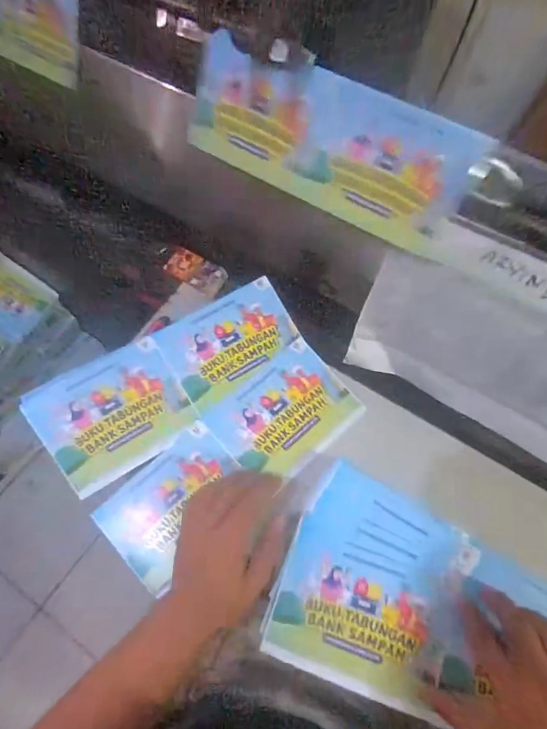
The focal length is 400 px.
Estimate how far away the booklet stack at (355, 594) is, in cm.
37.6
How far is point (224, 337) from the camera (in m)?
0.459
